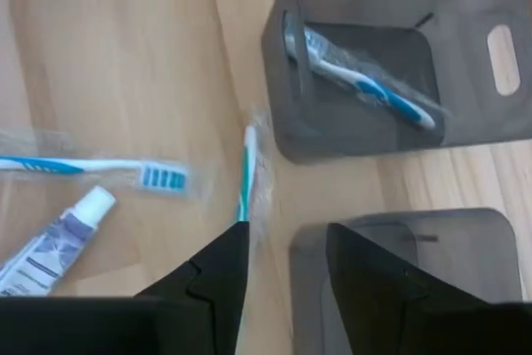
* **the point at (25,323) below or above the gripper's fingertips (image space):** below
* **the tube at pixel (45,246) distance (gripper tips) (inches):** 6.2
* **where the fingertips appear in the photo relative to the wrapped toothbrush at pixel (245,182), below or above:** below
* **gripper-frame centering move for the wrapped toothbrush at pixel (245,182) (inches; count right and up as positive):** [-1.0, -1.2]
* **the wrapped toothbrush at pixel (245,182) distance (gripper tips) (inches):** 5.2
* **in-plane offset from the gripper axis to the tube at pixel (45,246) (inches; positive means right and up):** [-5.4, -1.8]
